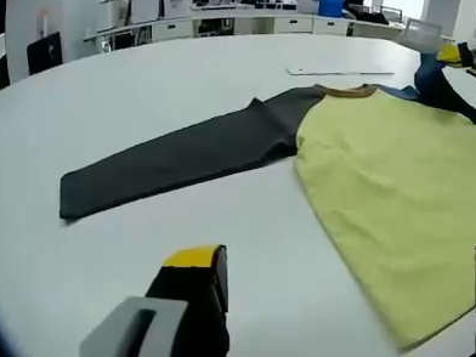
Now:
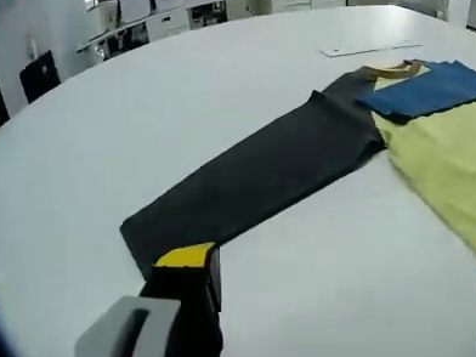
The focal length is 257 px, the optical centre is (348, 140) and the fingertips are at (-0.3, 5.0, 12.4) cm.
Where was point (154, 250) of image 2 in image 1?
[79, 204]
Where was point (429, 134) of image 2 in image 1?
[349, 146]
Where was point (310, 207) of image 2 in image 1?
[204, 192]
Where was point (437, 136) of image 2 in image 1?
[357, 149]
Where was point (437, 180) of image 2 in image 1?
[337, 189]
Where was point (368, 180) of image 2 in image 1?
[266, 178]
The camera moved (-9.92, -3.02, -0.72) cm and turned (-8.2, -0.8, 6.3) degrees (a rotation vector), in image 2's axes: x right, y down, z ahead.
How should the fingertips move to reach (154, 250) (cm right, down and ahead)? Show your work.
In image 1: (79, 204)
Lens distortion: too large to triangulate
Estimated depth ≈ 16.8 cm
Right of the camera ≈ -17.7 cm
Down from the camera ≈ 10.0 cm
Offset = (right, down, depth) - fingertips = (-17.7, 10.0, 16.8) - (-0.3, 5.0, 12.4) = (-17.4, 5.0, 4.4) cm
Would closing now pinch that exact spot? no
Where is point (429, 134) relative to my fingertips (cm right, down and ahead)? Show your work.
In image 1: (349, 146)
Lens distortion: small
Without the rotation = (349, 146) rotated by (8.2, 0.8, -6.3) degrees = (351, 109)
Disparity in x = 351 - 429 = -78 px
Pixels from centre = 351 - 348 = 3 px
Depth = (focal length * move right - pixels from centre * move ahead) / disparity = (257 * (-9.92) - 3 * (-0.72)) / (-78) = (-2549.44 - (-2.16)) / (-78) = -2547.28 / (-78) = 32.7 cm
Right of the camera ≈ 10.7 cm
Down from the camera ≈ -0.9 cm
Offset = (right, down, depth) - fingertips = (10.7, -0.9, 32.7) - (-0.3, 5.0, 12.4) = (11.0, -5.9, 20.3) cm
Would closing now pinch that exact spot? no
